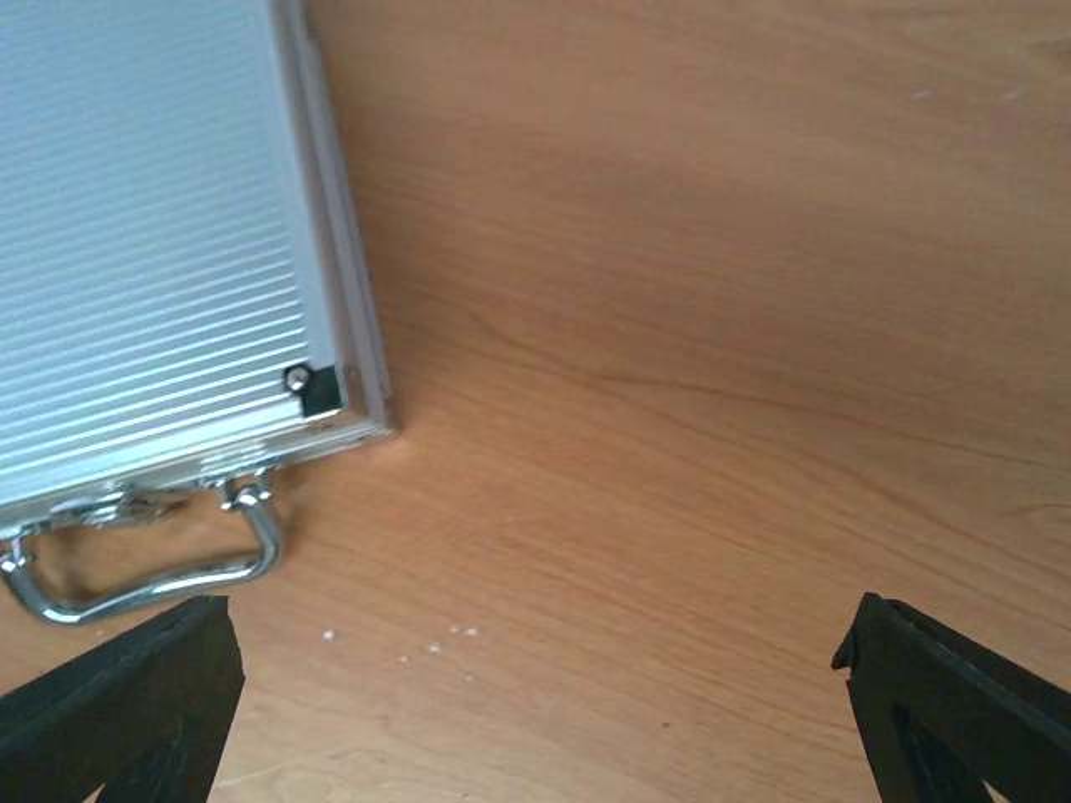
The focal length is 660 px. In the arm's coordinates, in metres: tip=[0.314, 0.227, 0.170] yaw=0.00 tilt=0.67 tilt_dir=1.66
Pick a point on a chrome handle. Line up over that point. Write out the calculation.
Chrome handle: at (251, 497)
Spot straight below the gripper: (574, 581)
Offset right in the picture ≈ -0.117 m
Offset up in the picture ≈ 0.029 m
Picture right, in the arm's axes = (cos(yaw), sin(yaw)) = (cos(0.00), sin(0.00)) = (1.000, 0.000)
Picture up, in the arm's axes = (-sin(yaw), cos(yaw)) = (0.000, 1.000)
Move = offset right × picture right + offset up × picture up = -0.117 × (1.000, 0.000) + 0.029 × (0.000, 1.000) = (-0.117, 0.029) m
Goal = tip + move = (0.314, 0.227) + (-0.117, 0.029) = (0.197, 0.256) m
Distance to move = √((-0.117)² + 0.029²) = 0.121 m
Lined up before the move (within 0.02 m)? 0.121 ≥ 0.02, so no
